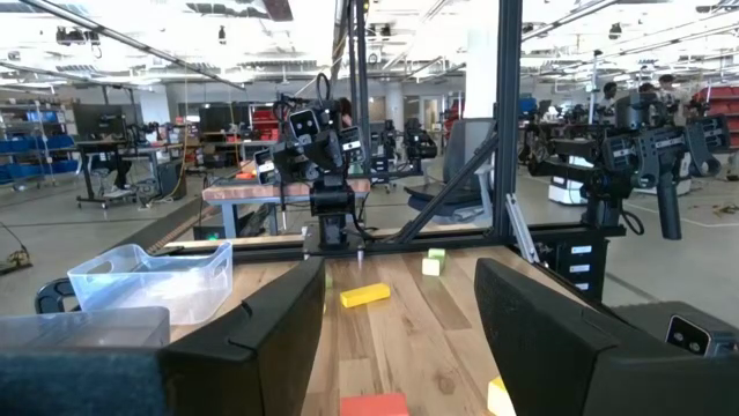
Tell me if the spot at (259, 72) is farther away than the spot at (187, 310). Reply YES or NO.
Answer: YES
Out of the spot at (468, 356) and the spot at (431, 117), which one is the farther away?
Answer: The spot at (431, 117)
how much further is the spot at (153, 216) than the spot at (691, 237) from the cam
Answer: 1.33 meters
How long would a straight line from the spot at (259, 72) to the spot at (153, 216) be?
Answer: 2.25 meters
